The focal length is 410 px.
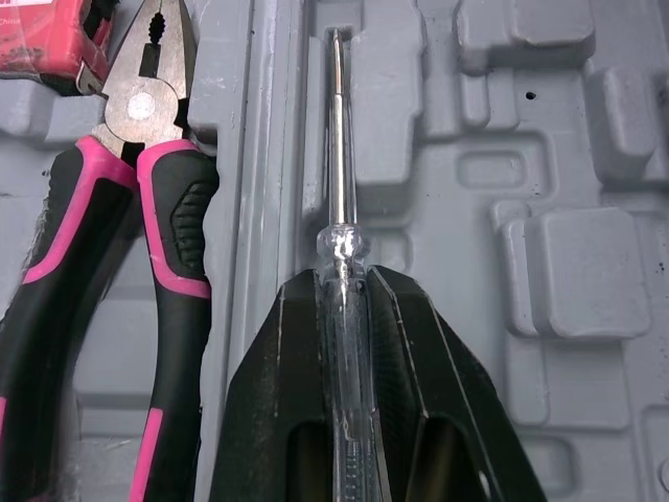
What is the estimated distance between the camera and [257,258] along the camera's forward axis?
4.24 inches

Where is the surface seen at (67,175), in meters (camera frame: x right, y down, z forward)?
(-0.075, -0.021, 0.113)

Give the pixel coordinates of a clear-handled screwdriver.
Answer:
(337, 137)

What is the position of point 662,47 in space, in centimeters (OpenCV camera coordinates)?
(8.8, -5.5, 10.9)

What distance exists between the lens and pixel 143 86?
12.1cm

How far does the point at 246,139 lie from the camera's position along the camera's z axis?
0.115 meters

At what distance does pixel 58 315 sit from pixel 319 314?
8.2 cm

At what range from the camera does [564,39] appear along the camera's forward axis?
0.354ft

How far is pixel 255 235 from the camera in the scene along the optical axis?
4.30 inches

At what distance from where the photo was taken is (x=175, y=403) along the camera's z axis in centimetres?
9.9

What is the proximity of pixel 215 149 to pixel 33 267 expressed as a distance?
0.194 feet

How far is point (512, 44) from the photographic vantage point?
0.111m

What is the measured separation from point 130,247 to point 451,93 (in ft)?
0.349

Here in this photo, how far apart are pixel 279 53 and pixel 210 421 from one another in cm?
10.3

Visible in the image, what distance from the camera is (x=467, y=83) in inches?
4.55
